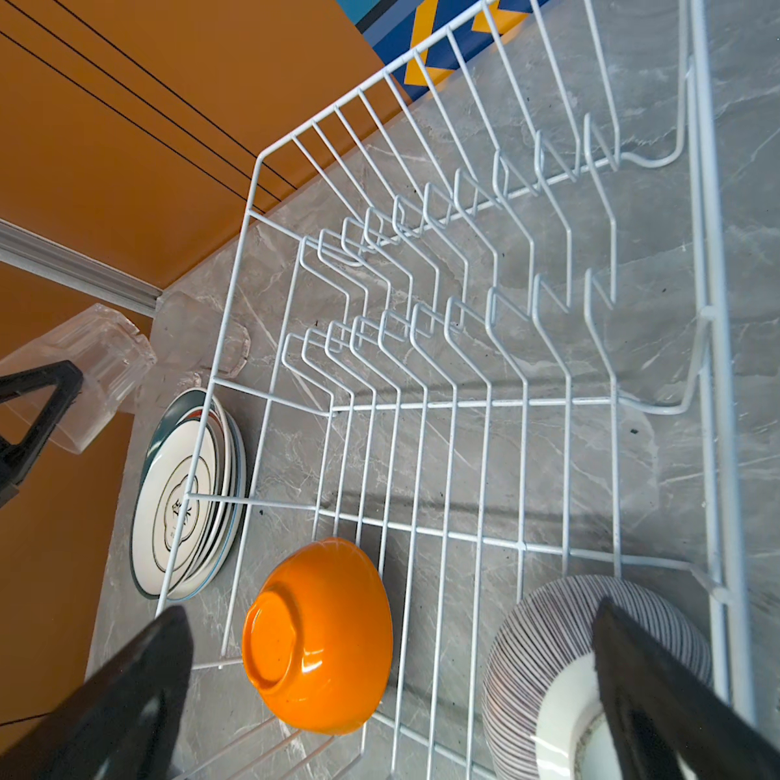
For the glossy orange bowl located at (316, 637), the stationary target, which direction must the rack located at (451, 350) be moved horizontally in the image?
left
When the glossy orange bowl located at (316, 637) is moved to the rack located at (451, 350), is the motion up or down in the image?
up
